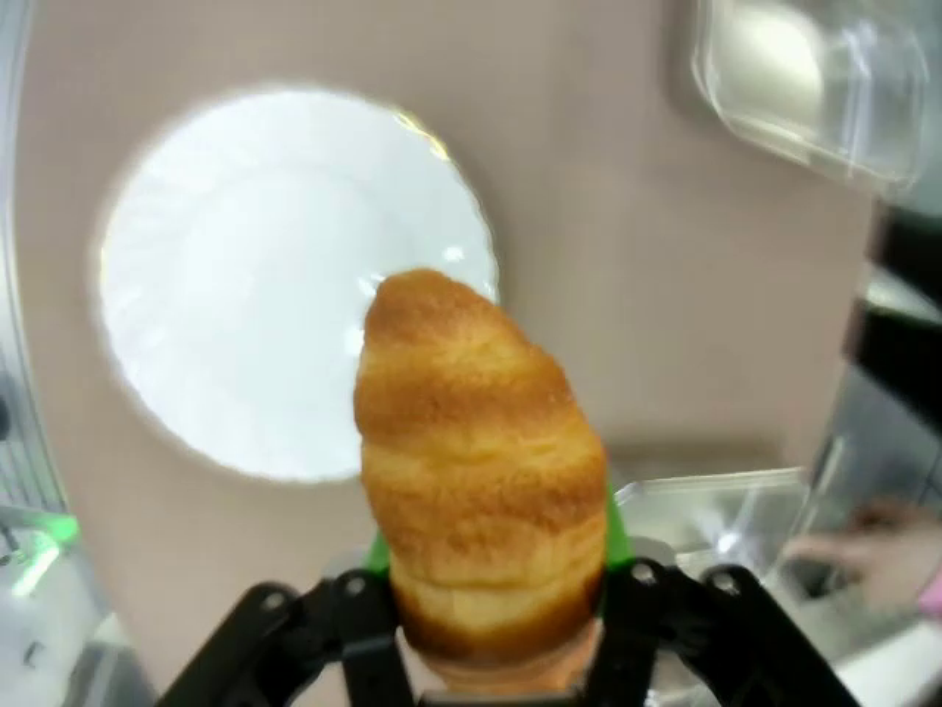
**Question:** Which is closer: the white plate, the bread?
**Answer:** the bread

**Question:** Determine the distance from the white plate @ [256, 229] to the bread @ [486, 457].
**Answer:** approximately 21.7 cm

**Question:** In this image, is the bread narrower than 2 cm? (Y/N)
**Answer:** N

